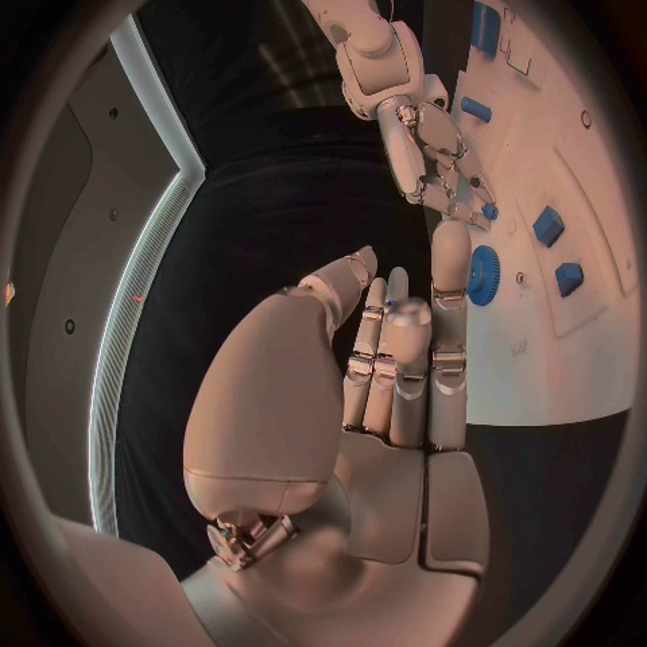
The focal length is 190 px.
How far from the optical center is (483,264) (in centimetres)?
16.1

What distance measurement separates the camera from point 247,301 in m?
0.716

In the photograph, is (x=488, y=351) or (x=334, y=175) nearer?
(x=488, y=351)

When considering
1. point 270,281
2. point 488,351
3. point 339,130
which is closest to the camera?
point 488,351

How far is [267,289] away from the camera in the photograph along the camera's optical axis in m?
0.711

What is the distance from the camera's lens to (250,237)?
0.823 metres

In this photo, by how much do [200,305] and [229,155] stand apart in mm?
1142

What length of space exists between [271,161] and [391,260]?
3.293 ft

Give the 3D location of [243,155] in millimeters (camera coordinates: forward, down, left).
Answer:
(1164, -1098, 675)

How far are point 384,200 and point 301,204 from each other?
399 mm

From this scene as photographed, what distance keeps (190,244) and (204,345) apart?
2.055ft

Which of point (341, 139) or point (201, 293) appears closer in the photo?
point (201, 293)

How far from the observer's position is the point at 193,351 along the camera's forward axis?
703 millimetres

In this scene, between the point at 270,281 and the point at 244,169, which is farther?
the point at 244,169

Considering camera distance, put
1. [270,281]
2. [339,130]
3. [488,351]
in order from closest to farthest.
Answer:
1. [488,351]
2. [270,281]
3. [339,130]

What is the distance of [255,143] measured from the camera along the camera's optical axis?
110.0cm

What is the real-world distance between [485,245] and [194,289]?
1.092 m

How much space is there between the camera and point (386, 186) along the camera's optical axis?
2.565ft

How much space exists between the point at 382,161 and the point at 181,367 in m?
1.348

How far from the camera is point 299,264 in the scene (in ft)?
2.345

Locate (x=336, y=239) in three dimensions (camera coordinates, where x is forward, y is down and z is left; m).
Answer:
(0.721, -0.280, -0.039)

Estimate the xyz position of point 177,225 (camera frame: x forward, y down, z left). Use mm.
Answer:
(1078, -619, 1165)

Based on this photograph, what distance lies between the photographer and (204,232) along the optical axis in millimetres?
938
